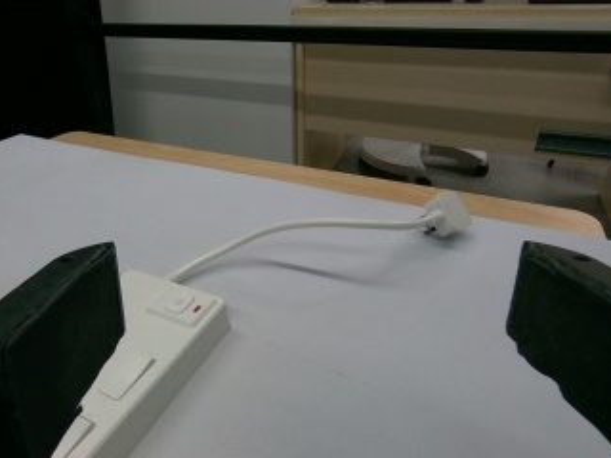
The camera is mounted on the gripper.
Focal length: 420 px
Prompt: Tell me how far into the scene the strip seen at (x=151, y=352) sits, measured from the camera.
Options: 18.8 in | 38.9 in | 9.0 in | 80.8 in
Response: 9.0 in

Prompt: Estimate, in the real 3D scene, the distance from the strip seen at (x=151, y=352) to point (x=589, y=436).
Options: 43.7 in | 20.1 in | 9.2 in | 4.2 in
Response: 9.2 in

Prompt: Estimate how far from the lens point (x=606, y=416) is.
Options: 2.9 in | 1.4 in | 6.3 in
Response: 2.9 in

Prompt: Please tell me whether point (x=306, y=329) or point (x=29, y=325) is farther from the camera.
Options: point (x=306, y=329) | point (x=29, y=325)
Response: point (x=306, y=329)

